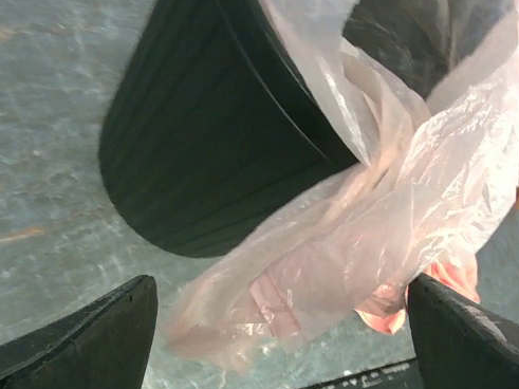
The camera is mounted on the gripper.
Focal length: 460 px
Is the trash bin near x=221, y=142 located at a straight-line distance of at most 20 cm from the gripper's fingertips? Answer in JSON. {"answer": true}
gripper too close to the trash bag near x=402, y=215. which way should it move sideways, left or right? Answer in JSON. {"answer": "left"}
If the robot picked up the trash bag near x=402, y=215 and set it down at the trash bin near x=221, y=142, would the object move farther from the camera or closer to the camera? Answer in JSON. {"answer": "farther"}
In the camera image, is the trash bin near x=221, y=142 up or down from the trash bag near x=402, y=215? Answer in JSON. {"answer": "up"}
